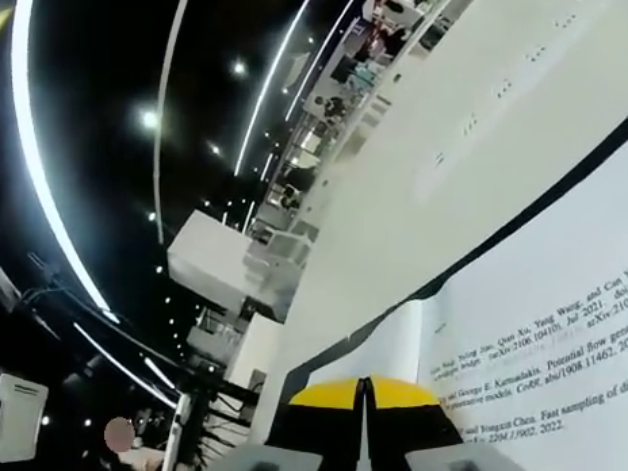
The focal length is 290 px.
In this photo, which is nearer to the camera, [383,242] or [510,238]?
[510,238]

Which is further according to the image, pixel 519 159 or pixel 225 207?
pixel 225 207

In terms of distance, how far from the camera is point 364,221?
1.164 feet

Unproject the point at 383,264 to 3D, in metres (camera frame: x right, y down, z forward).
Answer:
(0.056, 0.024, 0.226)

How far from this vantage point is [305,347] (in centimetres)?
32.9

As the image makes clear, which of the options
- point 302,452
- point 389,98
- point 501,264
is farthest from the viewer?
point 389,98

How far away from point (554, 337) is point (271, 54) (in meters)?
4.914

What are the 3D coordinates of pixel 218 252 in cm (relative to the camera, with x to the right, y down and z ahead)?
(-154.4, 25.2, 443.3)

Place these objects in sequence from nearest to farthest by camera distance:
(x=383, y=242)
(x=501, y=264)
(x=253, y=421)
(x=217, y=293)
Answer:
(x=501, y=264)
(x=383, y=242)
(x=253, y=421)
(x=217, y=293)

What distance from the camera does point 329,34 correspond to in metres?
4.678

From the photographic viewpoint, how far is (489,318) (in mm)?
80

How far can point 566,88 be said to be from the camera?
0.089m

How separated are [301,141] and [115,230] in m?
3.451

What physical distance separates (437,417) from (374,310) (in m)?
0.130

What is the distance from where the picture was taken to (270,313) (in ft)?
13.672

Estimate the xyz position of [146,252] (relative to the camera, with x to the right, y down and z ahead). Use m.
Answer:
(-2.676, 0.218, 3.989)

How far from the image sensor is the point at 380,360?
13.7 cm

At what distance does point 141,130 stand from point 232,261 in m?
2.436

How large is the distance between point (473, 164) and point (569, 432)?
0.533 ft

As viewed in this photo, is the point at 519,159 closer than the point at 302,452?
No

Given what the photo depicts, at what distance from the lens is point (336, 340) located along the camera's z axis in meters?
0.241

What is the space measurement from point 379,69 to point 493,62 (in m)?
2.904

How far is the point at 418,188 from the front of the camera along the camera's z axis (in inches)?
9.10
